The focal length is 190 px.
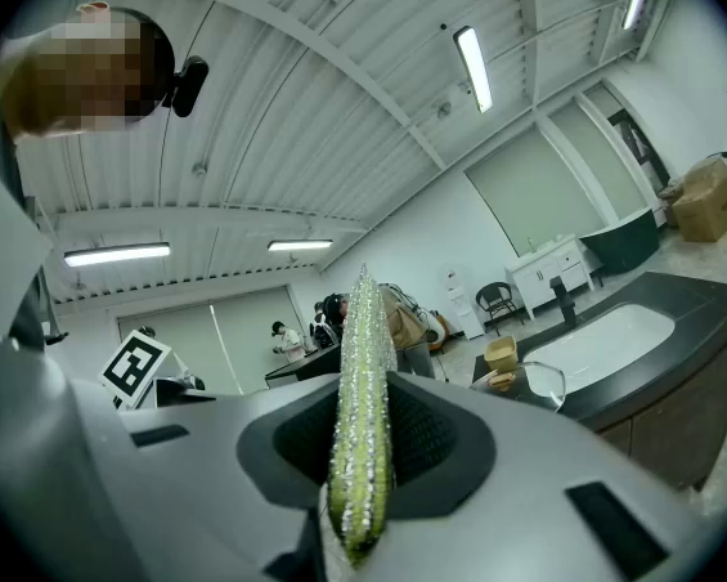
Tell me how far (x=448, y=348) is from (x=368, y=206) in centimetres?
292.9

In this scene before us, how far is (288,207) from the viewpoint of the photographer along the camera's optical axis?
8.265 feet

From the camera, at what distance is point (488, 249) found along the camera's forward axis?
9.170 ft

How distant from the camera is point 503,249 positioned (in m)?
2.65

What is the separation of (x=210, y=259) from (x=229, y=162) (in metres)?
1.86

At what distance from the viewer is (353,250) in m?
4.38

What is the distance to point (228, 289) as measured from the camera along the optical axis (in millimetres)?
3369

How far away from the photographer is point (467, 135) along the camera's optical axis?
7.618ft

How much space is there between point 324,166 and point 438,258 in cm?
239.7

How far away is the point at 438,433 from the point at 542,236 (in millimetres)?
3641

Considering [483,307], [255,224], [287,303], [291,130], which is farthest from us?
[287,303]

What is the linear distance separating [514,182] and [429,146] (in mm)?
1569

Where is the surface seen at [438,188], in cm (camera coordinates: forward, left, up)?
(307.5, -135.0, 184.6)

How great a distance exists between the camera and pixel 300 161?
6.038 feet

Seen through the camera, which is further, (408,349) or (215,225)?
(215,225)

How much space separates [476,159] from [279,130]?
3.07 metres

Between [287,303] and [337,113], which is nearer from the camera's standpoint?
[337,113]

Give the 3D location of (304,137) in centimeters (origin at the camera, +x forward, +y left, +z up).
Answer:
(155.2, 60.4, 152.0)

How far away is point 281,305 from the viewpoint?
4.32 metres

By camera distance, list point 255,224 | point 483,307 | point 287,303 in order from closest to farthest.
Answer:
1. point 255,224
2. point 483,307
3. point 287,303

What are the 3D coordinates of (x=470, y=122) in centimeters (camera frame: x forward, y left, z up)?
(206.3, -160.4, 251.4)

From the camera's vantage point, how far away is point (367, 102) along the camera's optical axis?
1.40 m

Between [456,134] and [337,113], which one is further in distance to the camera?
[456,134]
